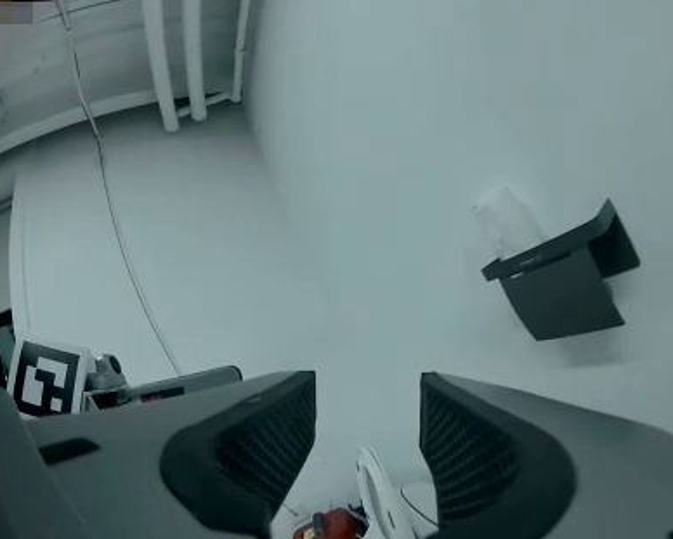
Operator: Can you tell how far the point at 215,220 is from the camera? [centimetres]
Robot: 134.9 centimetres.
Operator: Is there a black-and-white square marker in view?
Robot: Yes, on the left
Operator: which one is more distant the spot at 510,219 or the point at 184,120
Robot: The point at 184,120.
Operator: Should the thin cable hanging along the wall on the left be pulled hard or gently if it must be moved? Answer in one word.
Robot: Gently
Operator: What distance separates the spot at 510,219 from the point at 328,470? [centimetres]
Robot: 123.2 centimetres.
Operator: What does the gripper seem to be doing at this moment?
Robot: Facing a wall with open, empty jaws; the task is unclear
